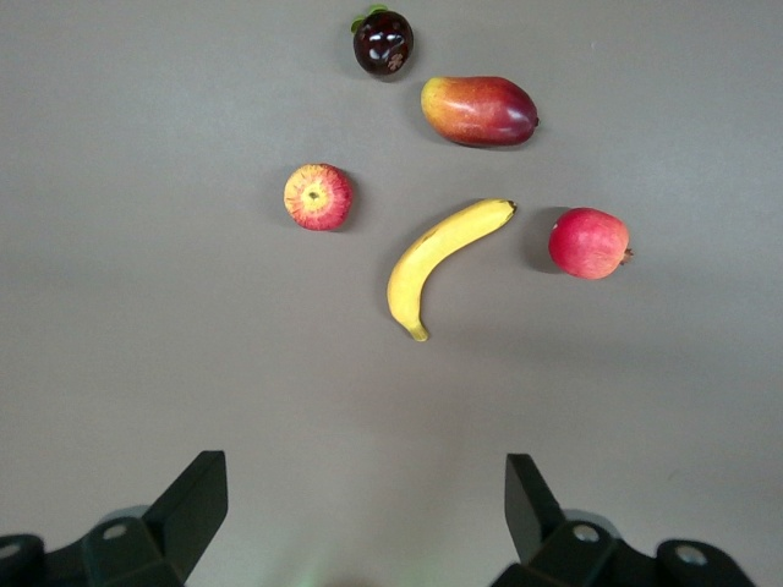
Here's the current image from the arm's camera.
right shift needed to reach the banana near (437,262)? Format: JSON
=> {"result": true}
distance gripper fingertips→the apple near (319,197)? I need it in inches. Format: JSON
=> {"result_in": 14.6}
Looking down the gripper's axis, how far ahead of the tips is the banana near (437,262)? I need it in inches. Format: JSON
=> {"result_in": 14.7}
